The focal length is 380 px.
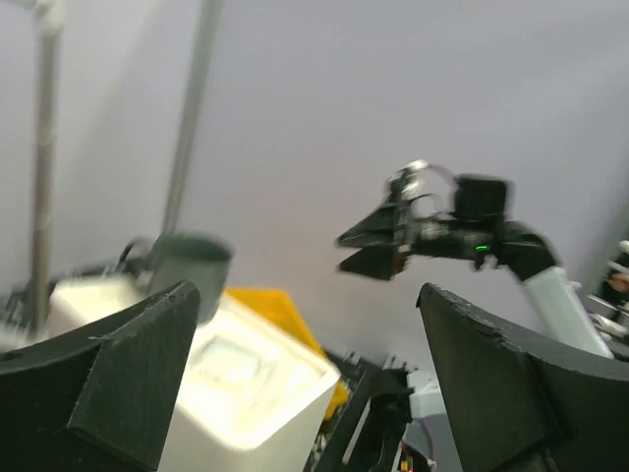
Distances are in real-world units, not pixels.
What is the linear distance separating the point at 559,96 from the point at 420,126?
0.268m

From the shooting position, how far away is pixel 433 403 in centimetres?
61.8

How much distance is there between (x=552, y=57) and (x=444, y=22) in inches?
8.75

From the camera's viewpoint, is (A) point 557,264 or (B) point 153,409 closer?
(B) point 153,409

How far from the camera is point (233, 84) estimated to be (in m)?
0.996

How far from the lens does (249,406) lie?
0.358 metres

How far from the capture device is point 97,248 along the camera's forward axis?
0.954 metres

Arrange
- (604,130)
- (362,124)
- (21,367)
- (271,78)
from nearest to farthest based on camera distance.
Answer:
1. (21,367)
2. (604,130)
3. (362,124)
4. (271,78)

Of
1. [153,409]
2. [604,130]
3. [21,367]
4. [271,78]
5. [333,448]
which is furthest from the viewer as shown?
[271,78]

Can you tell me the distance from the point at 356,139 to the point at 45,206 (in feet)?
2.070

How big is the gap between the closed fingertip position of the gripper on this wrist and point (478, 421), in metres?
0.072

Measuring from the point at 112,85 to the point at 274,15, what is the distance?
0.414 metres

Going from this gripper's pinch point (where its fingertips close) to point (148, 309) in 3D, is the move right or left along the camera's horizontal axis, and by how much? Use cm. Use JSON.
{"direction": "left", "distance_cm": 4.4}

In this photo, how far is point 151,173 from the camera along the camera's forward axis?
3.369 ft

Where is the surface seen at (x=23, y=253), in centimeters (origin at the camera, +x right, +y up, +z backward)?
(-60.5, -2.8, -78.2)

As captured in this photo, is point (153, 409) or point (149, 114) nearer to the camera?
point (153, 409)

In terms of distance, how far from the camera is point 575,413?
64 millimetres

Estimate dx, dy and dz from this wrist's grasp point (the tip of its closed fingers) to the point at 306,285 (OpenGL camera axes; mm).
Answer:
(-24, -103, -871)

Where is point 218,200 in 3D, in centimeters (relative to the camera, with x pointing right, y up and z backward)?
(-27.3, 11.1, -107.6)

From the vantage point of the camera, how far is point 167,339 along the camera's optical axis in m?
0.115

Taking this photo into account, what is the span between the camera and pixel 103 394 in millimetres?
80

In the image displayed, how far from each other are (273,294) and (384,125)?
49.1cm

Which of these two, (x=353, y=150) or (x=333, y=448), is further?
(x=353, y=150)

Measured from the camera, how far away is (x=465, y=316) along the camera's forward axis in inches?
4.25

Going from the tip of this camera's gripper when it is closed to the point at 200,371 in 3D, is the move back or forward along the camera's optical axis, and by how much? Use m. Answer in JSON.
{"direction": "forward", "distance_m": 0.233}

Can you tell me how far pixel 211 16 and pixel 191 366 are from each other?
3.058ft

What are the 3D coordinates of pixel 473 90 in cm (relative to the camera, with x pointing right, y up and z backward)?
(32.7, 30.9, -79.1)
